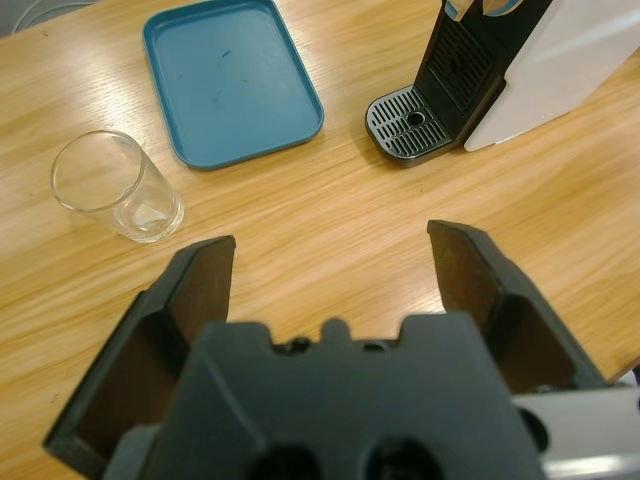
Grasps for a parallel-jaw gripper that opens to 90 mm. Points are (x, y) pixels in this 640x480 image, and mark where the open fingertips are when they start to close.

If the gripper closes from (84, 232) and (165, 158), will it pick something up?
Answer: Yes

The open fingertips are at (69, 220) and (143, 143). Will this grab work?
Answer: Yes

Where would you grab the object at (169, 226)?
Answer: [[65, 216], [147, 144]]

